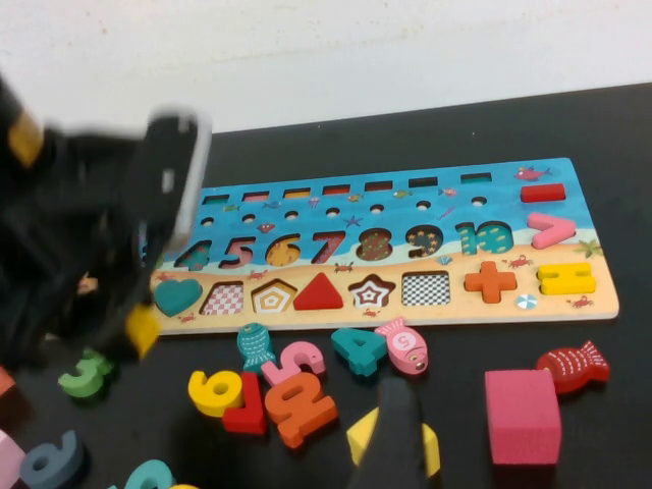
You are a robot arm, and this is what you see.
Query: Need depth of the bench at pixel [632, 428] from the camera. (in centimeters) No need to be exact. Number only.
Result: 31
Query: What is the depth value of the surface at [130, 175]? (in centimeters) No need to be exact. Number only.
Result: 22
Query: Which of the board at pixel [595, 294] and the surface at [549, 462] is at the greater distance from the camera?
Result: board at pixel [595, 294]
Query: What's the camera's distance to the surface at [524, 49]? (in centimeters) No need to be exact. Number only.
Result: 54
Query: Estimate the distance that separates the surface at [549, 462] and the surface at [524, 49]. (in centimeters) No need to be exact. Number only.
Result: 38
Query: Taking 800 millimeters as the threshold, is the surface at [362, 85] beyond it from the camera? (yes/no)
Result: No
